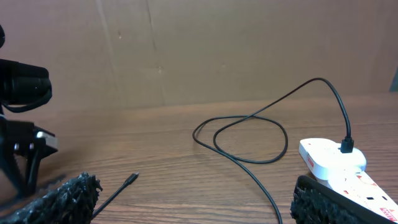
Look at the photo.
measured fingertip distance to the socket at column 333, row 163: 26.1 cm
